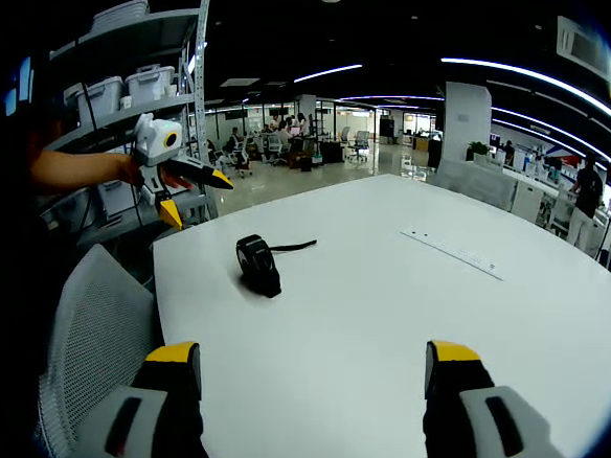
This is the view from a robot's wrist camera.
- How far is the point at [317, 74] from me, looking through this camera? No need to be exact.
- Roughly 453cm from the viewpoint.
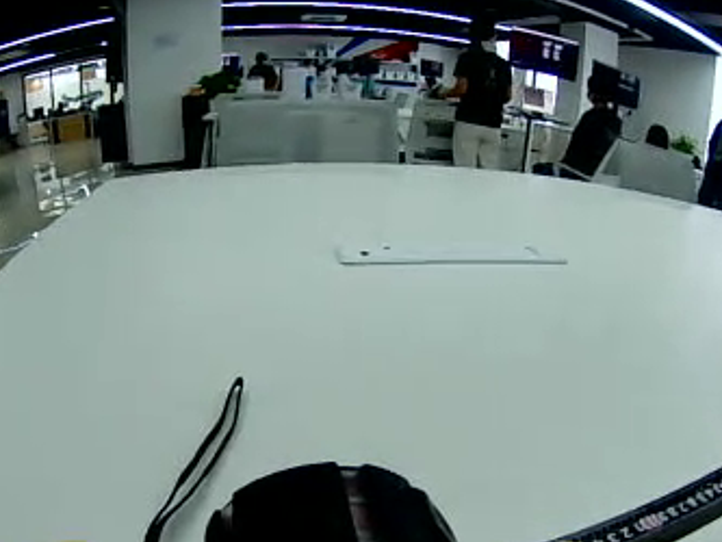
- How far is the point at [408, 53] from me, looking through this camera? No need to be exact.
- Roughly 594cm from the viewpoint.
